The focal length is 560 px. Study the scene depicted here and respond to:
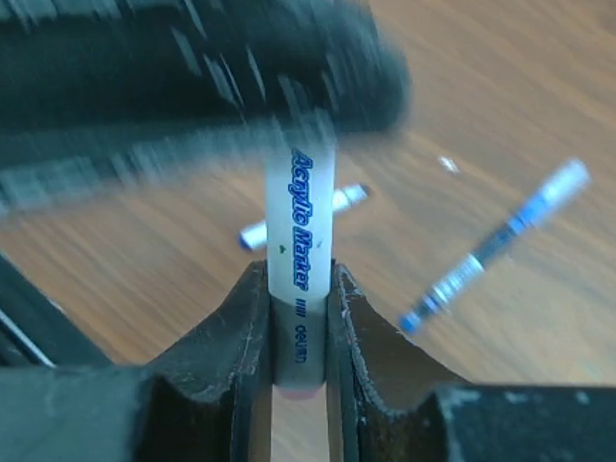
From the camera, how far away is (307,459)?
32.9cm

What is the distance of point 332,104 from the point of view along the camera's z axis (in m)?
0.08

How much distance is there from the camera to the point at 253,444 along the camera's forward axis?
0.07 meters

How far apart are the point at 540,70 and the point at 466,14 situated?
59 millimetres

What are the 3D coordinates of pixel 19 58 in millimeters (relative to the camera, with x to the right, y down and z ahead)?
(-36, -21, 68)

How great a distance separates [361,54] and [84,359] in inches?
13.24

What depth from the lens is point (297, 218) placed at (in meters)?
0.10

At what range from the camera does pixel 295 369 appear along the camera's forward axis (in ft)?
0.41

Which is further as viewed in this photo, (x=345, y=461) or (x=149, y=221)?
(x=149, y=221)

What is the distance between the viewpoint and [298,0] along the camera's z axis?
0.07 meters

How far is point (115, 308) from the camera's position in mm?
360

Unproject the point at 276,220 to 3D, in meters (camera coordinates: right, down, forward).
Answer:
(-0.006, -0.002, 0.106)

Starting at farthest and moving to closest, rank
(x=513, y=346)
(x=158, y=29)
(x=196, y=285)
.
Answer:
(x=196, y=285) → (x=513, y=346) → (x=158, y=29)

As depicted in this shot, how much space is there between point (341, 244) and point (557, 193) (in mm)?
130

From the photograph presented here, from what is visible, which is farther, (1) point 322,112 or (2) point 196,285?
(2) point 196,285

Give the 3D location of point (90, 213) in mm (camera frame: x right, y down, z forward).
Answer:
(-146, -12, 373)

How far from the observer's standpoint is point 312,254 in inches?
4.33

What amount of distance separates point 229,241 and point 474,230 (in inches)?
5.95

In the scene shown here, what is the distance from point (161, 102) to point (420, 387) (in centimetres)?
5.1

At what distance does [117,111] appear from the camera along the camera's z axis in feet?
0.24

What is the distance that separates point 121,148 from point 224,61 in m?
0.02

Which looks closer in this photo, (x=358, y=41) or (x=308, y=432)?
(x=358, y=41)

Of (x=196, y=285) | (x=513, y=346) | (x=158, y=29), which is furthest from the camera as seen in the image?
(x=196, y=285)
